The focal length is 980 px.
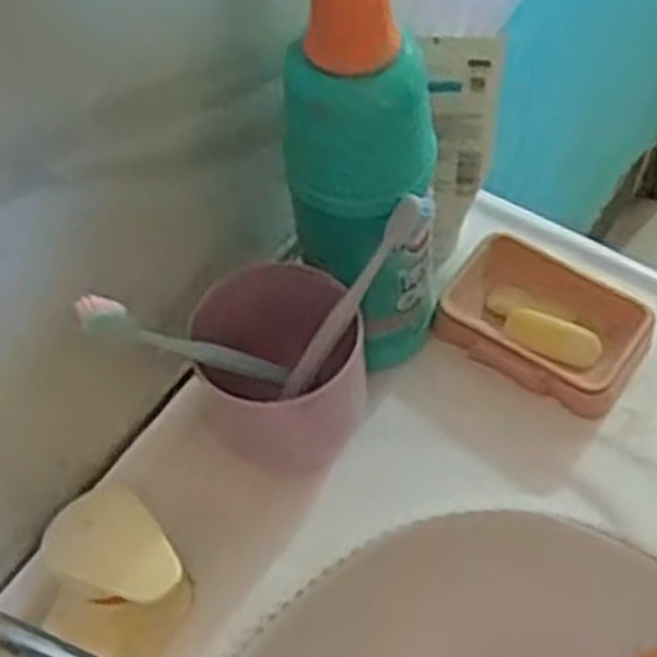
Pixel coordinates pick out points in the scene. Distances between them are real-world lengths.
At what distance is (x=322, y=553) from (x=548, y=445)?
14.4 centimetres

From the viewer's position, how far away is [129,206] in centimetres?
47.0

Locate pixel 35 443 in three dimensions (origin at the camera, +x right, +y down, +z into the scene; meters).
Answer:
(-0.140, 0.056, 0.483)

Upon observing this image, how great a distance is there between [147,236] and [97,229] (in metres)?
0.037

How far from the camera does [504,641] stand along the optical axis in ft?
1.858

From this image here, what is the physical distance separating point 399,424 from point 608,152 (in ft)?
3.090

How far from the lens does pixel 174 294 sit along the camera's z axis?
537 millimetres

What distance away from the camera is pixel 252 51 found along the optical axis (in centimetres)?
49.9

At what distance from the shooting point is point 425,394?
58.7 centimetres

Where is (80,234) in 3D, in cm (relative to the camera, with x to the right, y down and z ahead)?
(-10.8, -4.0, 45.3)

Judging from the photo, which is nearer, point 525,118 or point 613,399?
point 613,399

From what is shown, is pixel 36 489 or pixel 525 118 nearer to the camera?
pixel 36 489

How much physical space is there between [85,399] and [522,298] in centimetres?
26.2

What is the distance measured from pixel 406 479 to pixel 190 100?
0.233m

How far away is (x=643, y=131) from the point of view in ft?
4.627

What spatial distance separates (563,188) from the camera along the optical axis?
1415mm

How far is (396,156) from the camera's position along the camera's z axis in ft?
1.490

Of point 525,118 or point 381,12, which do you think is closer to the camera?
point 381,12

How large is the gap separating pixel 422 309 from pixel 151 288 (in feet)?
0.486

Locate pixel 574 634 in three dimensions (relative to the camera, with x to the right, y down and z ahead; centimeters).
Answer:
(14.4, 17.9, 55.3)

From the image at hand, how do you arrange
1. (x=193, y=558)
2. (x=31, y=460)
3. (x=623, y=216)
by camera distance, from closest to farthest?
1. (x=31, y=460)
2. (x=193, y=558)
3. (x=623, y=216)

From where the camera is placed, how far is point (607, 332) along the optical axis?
1.892ft

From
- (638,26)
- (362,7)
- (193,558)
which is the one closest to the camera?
(362,7)
